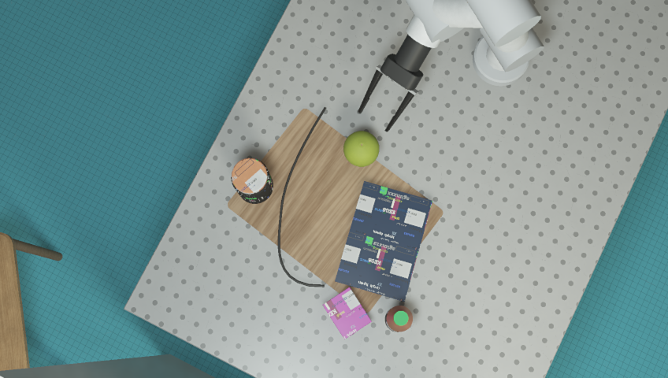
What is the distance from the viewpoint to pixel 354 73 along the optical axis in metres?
1.998

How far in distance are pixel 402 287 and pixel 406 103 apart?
0.402 metres

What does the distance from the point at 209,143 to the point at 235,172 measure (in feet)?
3.613

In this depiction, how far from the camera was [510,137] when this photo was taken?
1969mm

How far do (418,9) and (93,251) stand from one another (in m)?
1.571

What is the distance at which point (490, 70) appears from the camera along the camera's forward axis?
1.960 meters

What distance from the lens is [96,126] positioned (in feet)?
9.542

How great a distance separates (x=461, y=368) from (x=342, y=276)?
0.324 metres

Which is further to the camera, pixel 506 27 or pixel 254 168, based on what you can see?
pixel 254 168

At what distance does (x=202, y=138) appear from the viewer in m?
2.898

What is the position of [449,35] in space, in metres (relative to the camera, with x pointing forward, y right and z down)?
(1.769, 0.235, -0.311)

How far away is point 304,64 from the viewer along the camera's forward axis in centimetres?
200.2

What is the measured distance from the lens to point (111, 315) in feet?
9.195

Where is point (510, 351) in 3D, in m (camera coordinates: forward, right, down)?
(1.889, 0.382, 0.353)

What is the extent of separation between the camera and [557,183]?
6.399 feet

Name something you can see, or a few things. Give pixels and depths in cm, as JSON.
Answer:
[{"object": "book", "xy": [384, 241], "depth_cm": 191.8}, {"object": "jar", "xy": [252, 180], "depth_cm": 181.7}]

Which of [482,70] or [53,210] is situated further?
[53,210]
